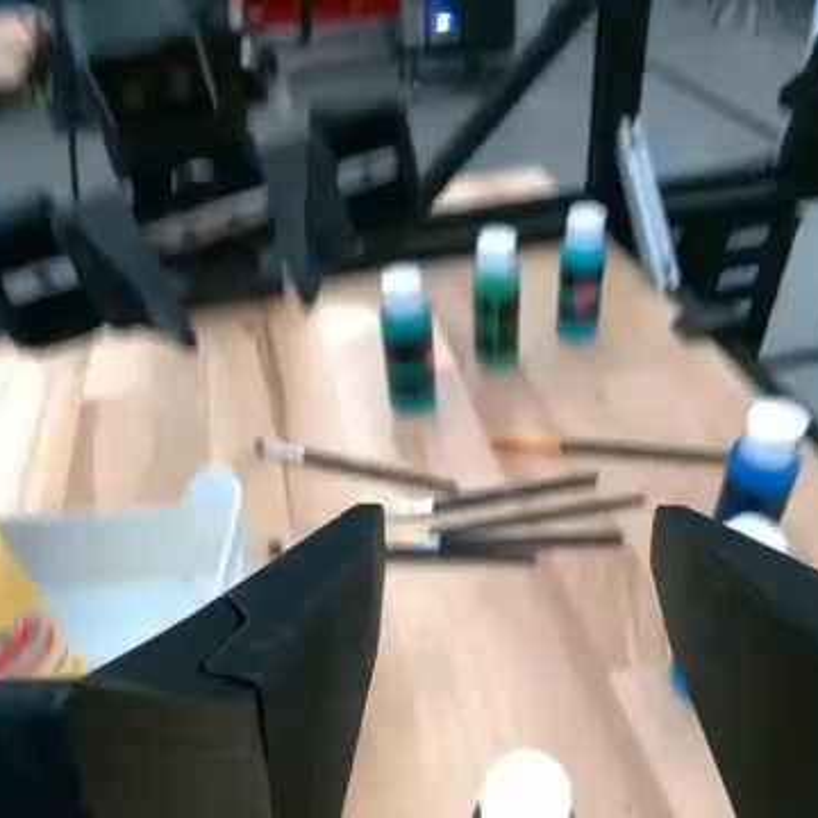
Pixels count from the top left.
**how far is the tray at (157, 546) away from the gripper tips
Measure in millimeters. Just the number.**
329

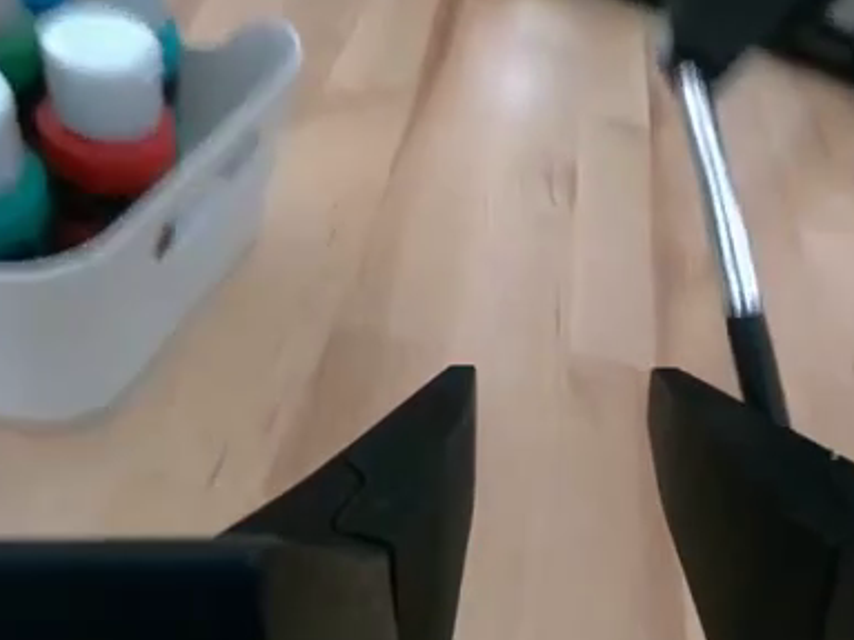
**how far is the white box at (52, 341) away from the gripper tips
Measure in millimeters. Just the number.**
140

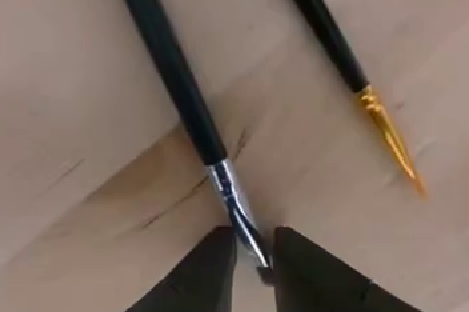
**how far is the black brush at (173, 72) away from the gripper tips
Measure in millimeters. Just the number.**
51

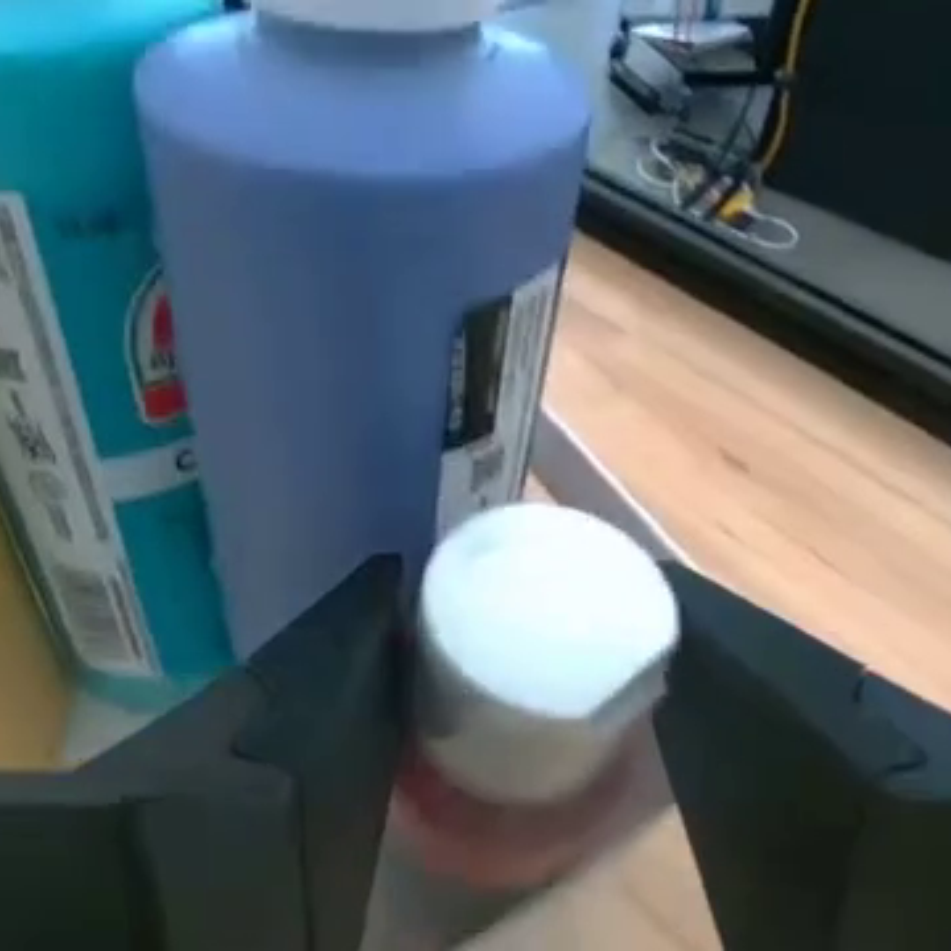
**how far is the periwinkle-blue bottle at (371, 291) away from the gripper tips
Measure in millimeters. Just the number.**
49

